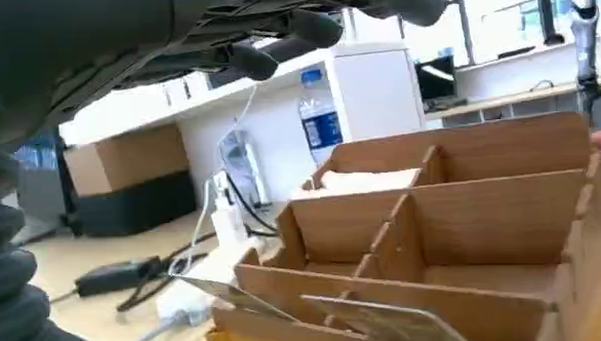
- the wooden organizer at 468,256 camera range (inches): 10.9
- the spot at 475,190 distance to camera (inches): 10.2
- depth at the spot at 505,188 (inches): 9.7
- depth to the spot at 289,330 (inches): 9.1
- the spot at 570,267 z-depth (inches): 6.8
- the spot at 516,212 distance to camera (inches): 9.8
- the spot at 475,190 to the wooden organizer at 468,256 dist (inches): 1.8
